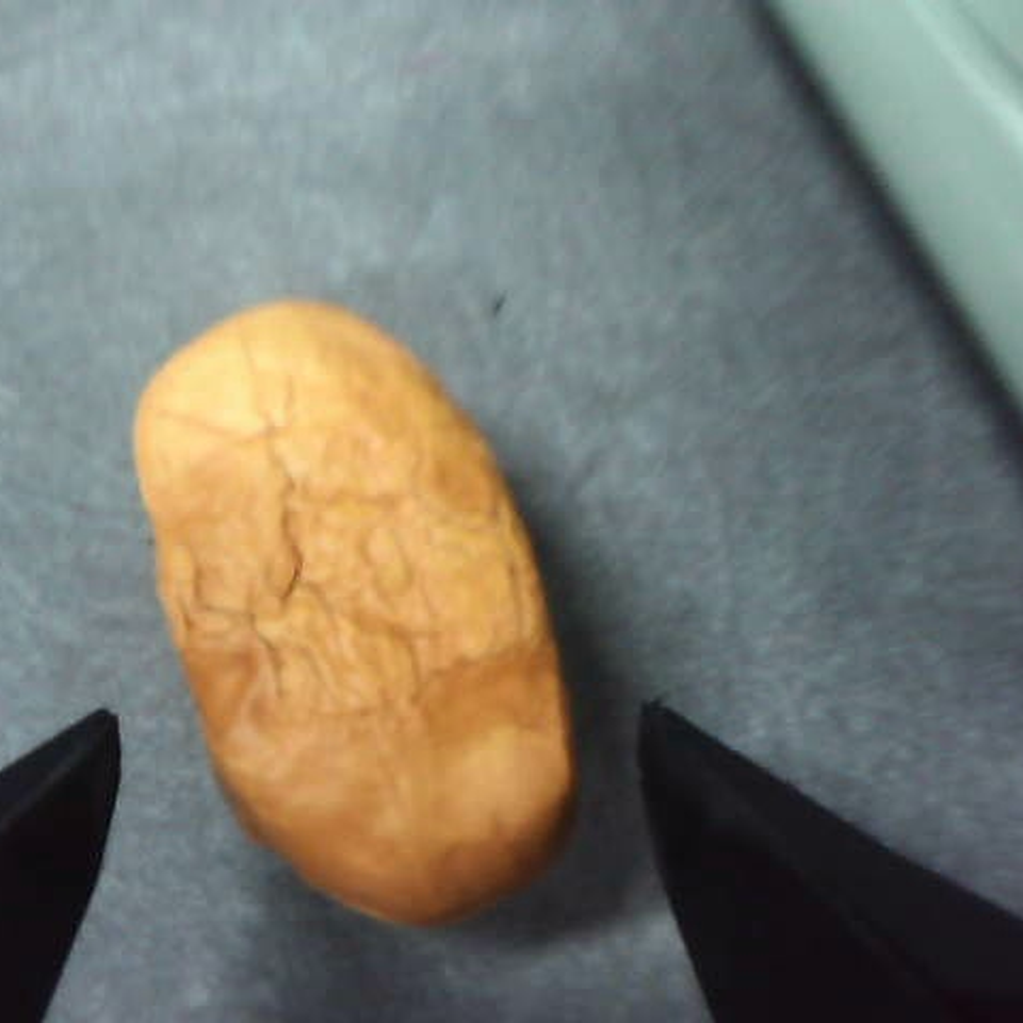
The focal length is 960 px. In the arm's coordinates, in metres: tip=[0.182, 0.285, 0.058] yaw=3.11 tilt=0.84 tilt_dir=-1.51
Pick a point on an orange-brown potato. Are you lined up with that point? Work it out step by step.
Orange-brown potato: at (350, 599)
Going straight down, the gripper lands at: (384, 738)
Error right in the picture ≈ -0.003 m
Error up in the picture ≈ 0.015 m
Picture right, in the arm's axes = (cos(yaw), sin(yaw)) = (cos(3.11), sin(3.11)) = (-1.000, 0.032)
Picture up, in the arm's axes = (-sin(yaw), cos(yaw)) = (-0.032, -1.000)
Move = error right × picture right + error up × picture up = -0.003 × (-1.000, 0.032) + 0.015 × (-0.032, -1.000) = (0.003, -0.015) m
Goal = tip + move = (0.182, 0.285) + (0.003, -0.015) = (0.185, 0.270) m
Length of the move = √(0.003² + (-0.015)²) = 0.015 m
Lined up (within 0.02 m)? 0.015 < 0.02, so yes
